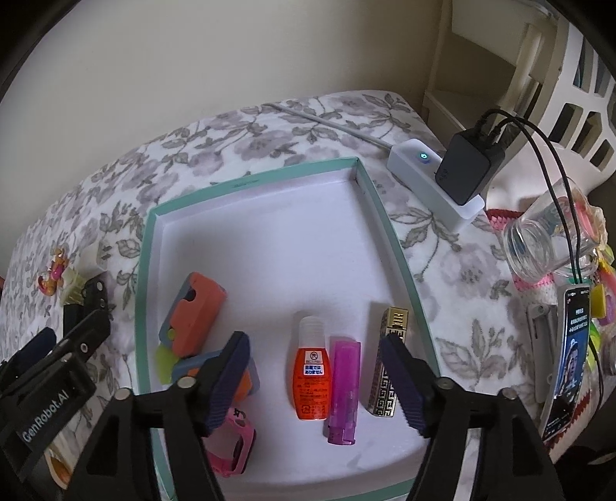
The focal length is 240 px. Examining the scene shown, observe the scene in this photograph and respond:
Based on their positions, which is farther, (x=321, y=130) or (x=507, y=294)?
(x=321, y=130)

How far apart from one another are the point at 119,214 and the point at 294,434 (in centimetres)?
35.0

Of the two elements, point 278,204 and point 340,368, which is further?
point 278,204

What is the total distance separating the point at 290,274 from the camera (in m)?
0.20

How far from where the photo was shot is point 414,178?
0.740 ft

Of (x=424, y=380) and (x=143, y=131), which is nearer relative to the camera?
(x=424, y=380)

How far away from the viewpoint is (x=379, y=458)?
0.406 feet

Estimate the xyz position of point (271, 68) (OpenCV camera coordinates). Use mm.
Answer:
(-64, -312, 316)

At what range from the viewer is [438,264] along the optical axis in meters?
0.20

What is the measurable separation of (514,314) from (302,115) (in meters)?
0.37

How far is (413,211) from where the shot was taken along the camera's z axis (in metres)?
0.23

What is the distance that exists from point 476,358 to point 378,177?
0.686ft

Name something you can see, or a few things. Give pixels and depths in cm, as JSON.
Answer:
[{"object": "orange bottle", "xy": [311, 373], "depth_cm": 14.4}]

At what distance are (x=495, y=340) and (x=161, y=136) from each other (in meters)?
0.57

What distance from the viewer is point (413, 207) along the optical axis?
0.752 ft

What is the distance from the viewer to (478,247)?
0.20m

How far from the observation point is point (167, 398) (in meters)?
0.06

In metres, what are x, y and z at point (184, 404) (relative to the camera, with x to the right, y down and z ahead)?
(-0.040, 0.048, 0.057)
